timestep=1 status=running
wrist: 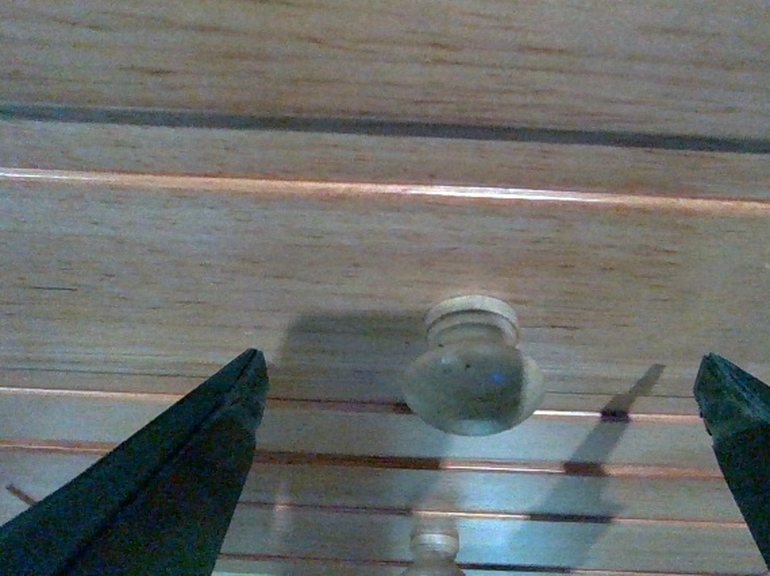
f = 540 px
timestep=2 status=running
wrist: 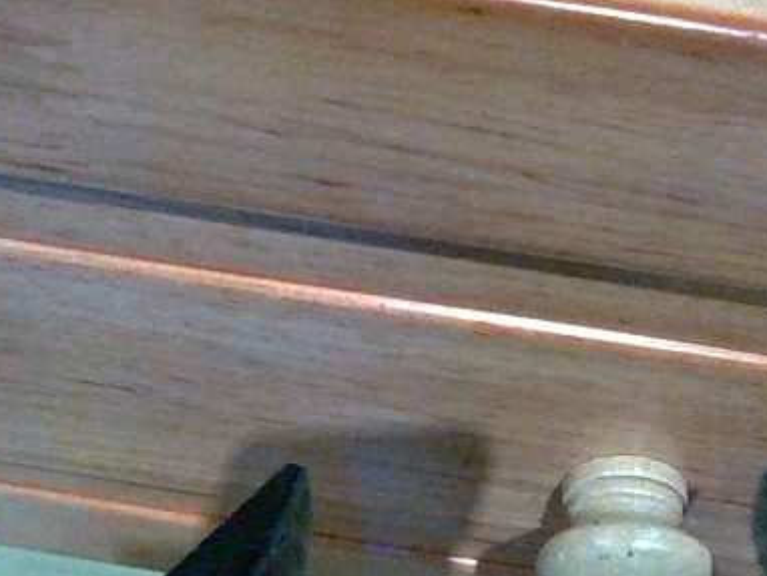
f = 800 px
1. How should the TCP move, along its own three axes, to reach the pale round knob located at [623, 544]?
1.2 cm right, 0.6 cm down, 0.2 cm back
